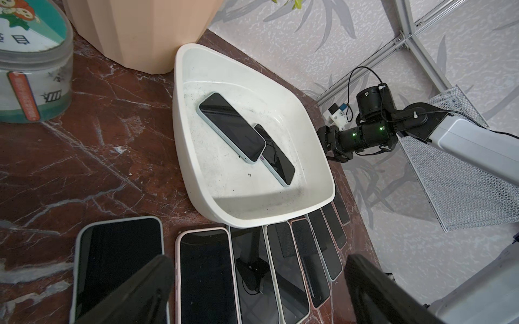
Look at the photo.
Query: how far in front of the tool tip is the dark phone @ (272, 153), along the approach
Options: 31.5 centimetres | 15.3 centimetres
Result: 31.5 centimetres
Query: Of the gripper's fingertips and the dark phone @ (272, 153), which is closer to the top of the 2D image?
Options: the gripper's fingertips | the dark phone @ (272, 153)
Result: the dark phone @ (272, 153)
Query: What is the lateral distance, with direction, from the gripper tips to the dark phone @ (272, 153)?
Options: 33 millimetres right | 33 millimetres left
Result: 33 millimetres right
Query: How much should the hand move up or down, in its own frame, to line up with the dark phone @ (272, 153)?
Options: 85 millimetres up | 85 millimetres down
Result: 85 millimetres down
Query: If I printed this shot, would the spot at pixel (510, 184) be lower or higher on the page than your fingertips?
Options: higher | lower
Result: higher
